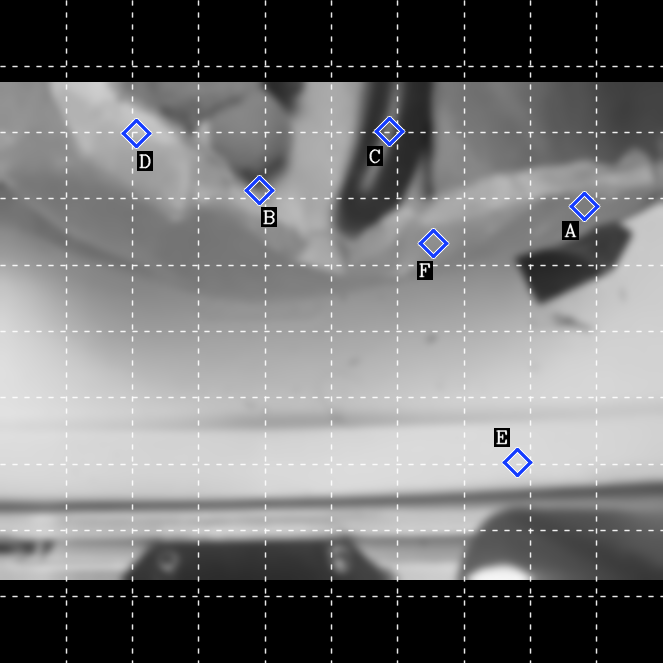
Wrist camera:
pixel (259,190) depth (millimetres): 281
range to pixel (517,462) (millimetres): 296
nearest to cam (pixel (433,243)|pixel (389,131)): pixel (433,243)
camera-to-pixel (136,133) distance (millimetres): 150
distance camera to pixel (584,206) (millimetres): 175
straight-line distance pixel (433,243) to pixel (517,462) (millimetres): 155
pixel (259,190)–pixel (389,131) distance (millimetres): 50
